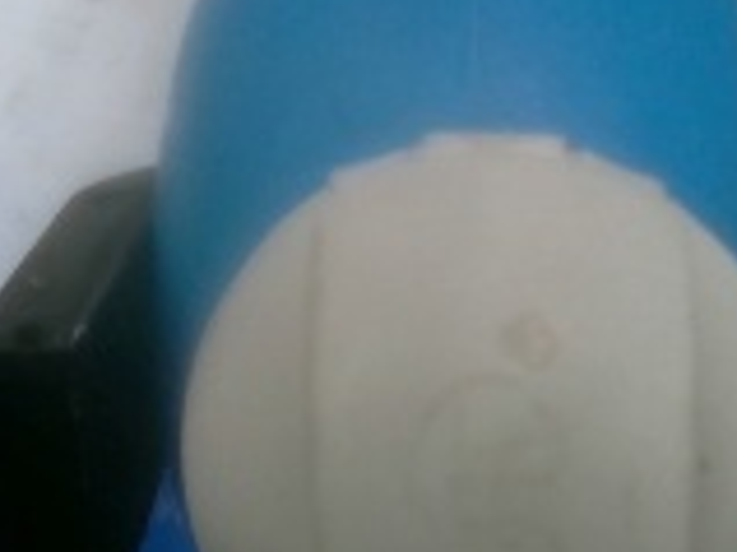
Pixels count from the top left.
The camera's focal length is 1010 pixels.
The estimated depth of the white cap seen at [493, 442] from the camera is 57 millimetres.
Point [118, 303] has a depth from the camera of 82 millimetres.
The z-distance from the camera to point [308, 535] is 62 millimetres.
